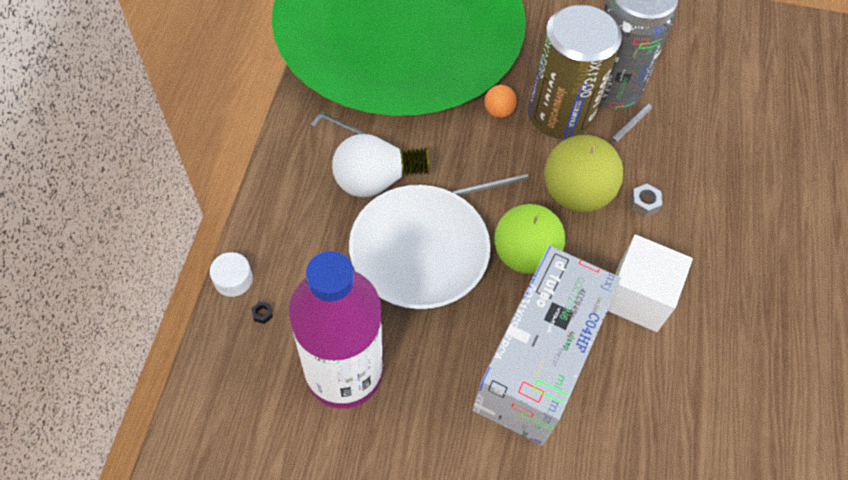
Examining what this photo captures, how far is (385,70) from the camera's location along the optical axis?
82.8 centimetres

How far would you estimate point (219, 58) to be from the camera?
1.867 meters

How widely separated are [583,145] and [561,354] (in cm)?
20.5

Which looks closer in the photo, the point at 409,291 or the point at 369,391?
the point at 369,391

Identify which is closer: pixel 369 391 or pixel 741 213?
pixel 369 391

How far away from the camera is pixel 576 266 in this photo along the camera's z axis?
64.6 cm

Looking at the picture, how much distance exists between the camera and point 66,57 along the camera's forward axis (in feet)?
3.407

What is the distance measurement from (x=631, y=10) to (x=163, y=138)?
0.931 meters

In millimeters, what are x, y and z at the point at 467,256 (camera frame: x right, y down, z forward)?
(39, 15, 717)

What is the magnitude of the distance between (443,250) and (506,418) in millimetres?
167

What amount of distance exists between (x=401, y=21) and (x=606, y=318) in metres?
0.387

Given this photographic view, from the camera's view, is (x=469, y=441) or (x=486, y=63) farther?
(x=486, y=63)

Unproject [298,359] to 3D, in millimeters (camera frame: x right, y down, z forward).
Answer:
(-105, 100, 676)

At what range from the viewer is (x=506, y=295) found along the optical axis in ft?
2.337

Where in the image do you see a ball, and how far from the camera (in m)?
(500, 101), 0.783 m

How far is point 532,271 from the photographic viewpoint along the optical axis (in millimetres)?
696

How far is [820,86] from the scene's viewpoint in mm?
844

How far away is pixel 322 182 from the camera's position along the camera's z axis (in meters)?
0.763
